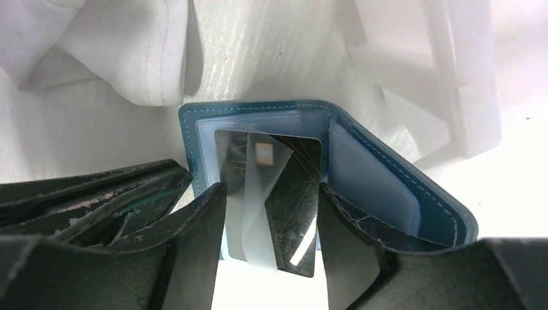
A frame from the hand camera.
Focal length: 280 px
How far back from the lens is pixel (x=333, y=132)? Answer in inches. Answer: around 4.9 inches
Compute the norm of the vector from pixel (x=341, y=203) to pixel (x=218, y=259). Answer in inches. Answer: around 2.3 inches
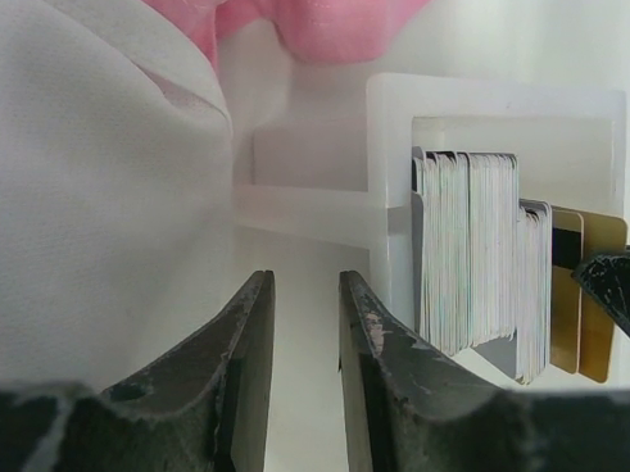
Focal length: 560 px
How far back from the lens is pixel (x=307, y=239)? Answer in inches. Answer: around 6.2 inches
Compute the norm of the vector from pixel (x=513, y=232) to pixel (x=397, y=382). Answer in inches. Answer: around 3.9 inches
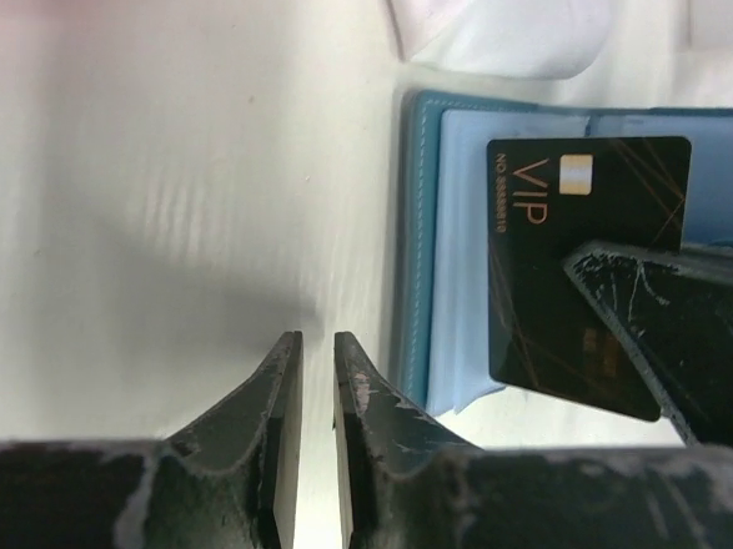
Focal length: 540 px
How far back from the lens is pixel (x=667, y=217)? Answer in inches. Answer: around 5.9 inches
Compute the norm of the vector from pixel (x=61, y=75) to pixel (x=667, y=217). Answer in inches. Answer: around 5.9 inches
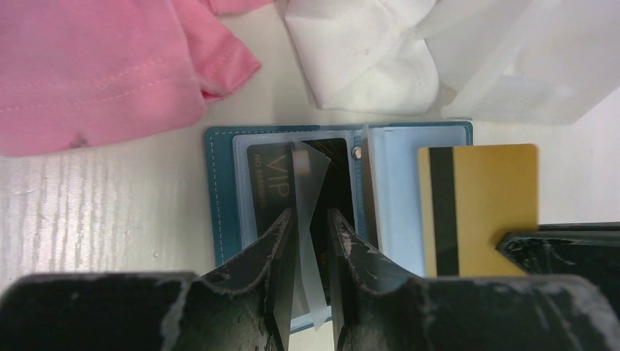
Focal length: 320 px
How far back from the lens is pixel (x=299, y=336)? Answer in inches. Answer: around 6.4 inches
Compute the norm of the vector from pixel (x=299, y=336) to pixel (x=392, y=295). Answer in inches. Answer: around 5.6 inches
